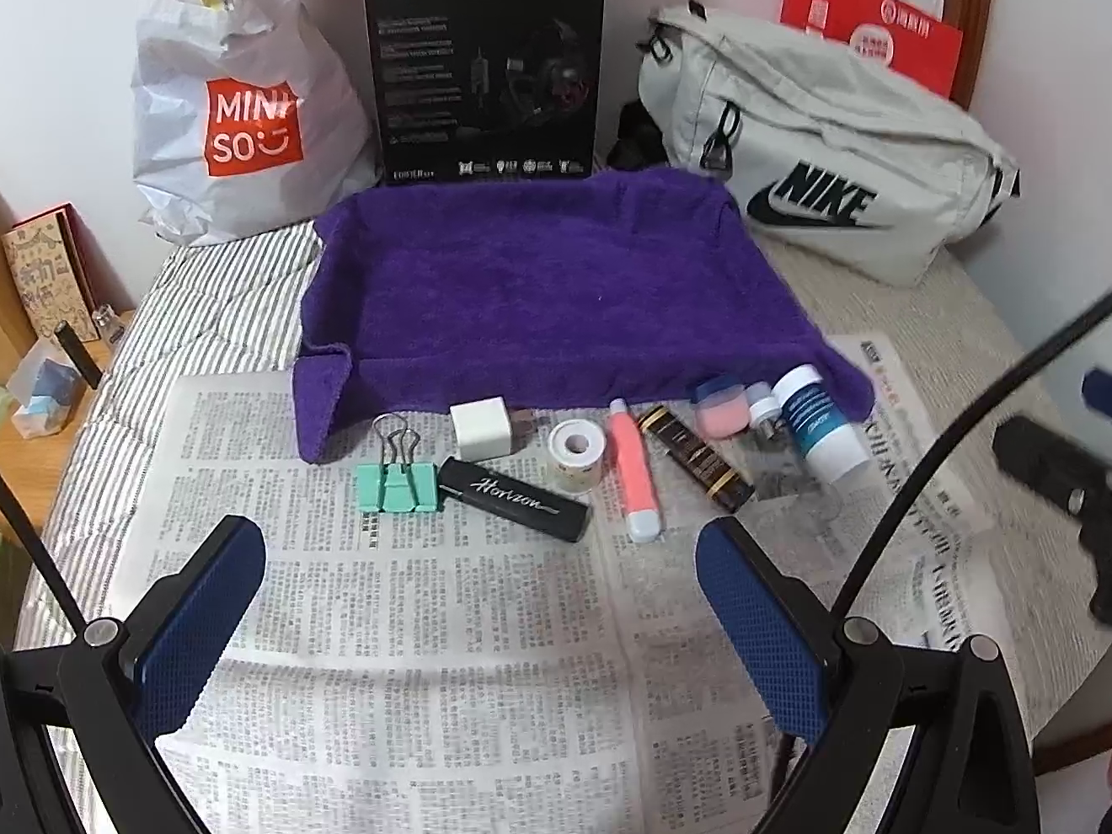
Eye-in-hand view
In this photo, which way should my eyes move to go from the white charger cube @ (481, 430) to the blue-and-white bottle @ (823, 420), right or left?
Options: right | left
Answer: right
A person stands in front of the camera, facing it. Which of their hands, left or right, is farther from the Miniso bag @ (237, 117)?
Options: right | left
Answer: left
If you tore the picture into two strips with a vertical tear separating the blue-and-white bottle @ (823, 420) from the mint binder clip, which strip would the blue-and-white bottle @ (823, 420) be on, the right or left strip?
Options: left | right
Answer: right
